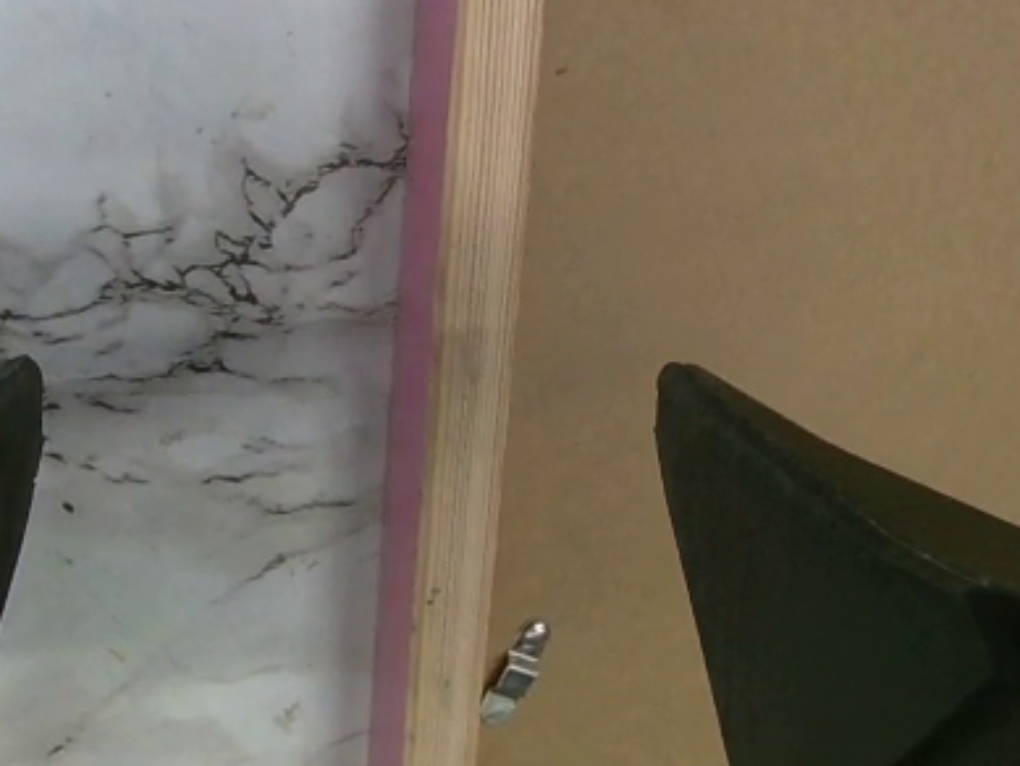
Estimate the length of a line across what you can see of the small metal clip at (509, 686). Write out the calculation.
Real size: about 2.5 cm
Edges: (490, 724), (544, 622)
Size in the image = sqrt((544 - 490)^2 + (724 - 622)^2) = 115 px
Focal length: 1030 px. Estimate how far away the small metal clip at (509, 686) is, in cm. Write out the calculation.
Depth = focal length * real size / size in the image = 1030 * 2.5 / 115 = 22.4 cm
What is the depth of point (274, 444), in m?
0.191
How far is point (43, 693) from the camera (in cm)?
18.9
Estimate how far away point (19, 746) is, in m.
0.190
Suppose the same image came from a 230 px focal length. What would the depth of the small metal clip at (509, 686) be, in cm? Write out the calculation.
Depth = focal length * real size / size in the image = 230 * 2.5 / 115 = 5.0 cm
